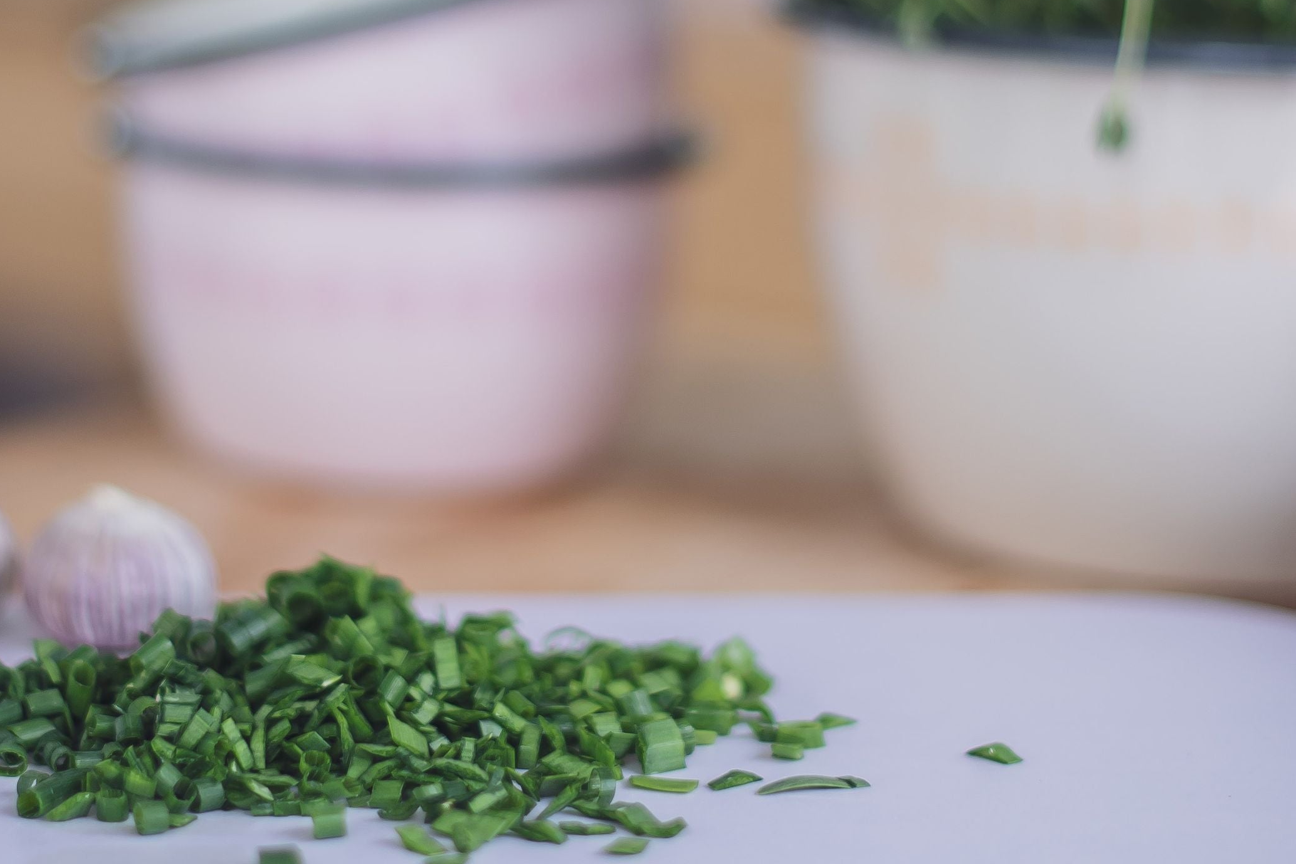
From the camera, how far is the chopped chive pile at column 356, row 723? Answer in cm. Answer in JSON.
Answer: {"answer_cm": 58.2}
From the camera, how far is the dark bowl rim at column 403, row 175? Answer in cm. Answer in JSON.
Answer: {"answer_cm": 74.4}
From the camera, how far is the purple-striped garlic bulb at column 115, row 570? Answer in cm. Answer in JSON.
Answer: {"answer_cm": 63.3}
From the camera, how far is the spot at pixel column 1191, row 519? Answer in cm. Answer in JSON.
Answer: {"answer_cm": 68.9}
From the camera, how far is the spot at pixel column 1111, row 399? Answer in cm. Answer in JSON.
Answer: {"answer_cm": 67.9}
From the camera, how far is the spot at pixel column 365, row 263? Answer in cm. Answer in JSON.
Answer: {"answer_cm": 74.9}
